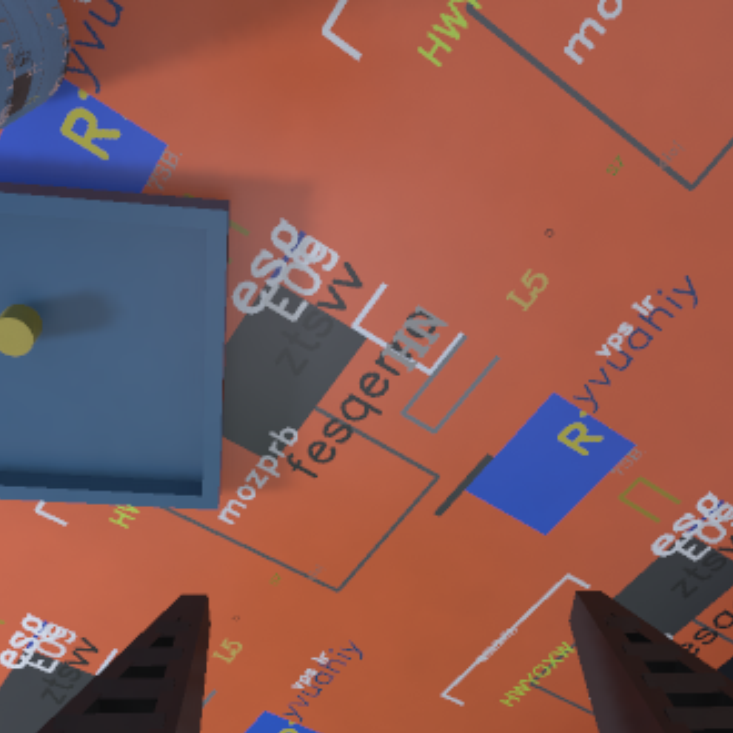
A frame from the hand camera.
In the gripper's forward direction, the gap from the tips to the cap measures 8.0 inches.
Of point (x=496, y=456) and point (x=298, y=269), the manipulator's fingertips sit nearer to point (x=298, y=269).
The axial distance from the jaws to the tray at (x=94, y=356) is 8.6 inches.
